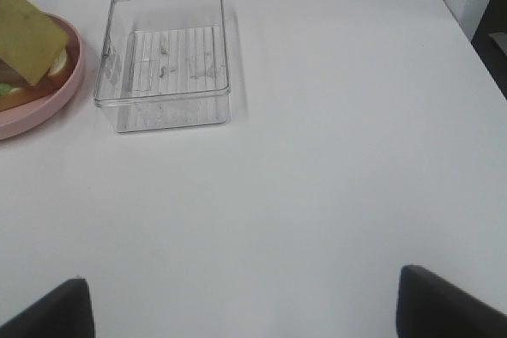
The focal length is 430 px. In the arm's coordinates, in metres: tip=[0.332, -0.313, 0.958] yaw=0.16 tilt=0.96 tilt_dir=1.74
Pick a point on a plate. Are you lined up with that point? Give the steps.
Plate: at (15, 124)
Where the gripper would land if it went straight down: below the image
Offset right in the image ≈ -0.218 m
Offset up in the image ≈ 0.259 m
Image right, in the arm's axes = (cos(yaw), sin(yaw)) = (cos(0.16), sin(0.16)) = (0.987, 0.159)
Image up, in the arm's axes = (-sin(yaw), cos(yaw)) = (-0.159, 0.987)
Move = offset right × image right + offset up × image up = -0.218 × (0.987, 0.159) + 0.259 × (-0.159, 0.987) = (-0.256, 0.221) m
Goal = tip + move = (0.332, -0.313) + (-0.256, 0.221) = (0.076, -0.092) m
Distance to move = √((-0.256)² + 0.221²) = 0.338 m
Lined up (within 0.02 m)? 0.338 ≥ 0.02, so no
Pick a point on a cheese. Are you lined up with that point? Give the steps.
Cheese: at (28, 39)
Where the gripper would land if it went straight down: below the image
Offset right in the image ≈ -0.215 m
Offset up in the image ≈ 0.349 m
Image right, in the arm's axes = (cos(yaw), sin(yaw)) = (cos(0.16), sin(0.16)) = (0.987, 0.159)
Image up, in the arm's axes = (-sin(yaw), cos(yaw)) = (-0.159, 0.987)
Move = offset right × image right + offset up × image up = -0.215 × (0.987, 0.159) + 0.349 × (-0.159, 0.987) = (-0.268, 0.310) m
Goal = tip + move = (0.332, -0.313) + (-0.268, 0.310) = (0.064, -0.003) m
Distance to move = √((-0.268)² + 0.310²) = 0.410 m
Lined up (within 0.02 m)? 0.410 ≥ 0.02, so no
